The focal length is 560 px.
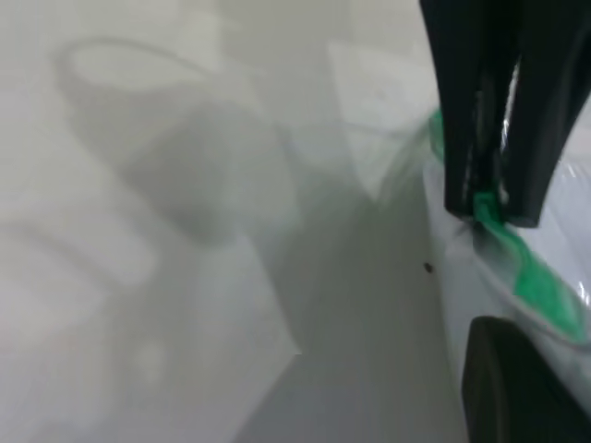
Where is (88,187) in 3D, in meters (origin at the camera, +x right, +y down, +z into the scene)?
(-0.081, -0.015, 0.217)

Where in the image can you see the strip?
(545,291)

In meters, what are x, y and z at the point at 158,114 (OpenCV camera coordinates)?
(-0.065, -0.051, 0.256)

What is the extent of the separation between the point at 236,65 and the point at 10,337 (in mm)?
181

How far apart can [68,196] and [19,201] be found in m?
0.017

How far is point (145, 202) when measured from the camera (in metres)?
0.226

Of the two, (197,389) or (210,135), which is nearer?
(197,389)

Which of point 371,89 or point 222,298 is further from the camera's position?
point 371,89

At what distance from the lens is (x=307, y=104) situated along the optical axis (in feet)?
1.001

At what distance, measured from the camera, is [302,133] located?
290 mm

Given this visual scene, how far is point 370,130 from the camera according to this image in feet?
1.026

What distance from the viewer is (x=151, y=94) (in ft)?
0.859

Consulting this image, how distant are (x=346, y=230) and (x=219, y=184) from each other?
0.201 feet

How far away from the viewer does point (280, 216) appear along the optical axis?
0.822ft

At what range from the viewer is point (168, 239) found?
0.220 metres

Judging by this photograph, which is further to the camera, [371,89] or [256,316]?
[371,89]

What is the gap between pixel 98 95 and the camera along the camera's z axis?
24.6cm

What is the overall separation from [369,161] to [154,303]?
0.474 feet
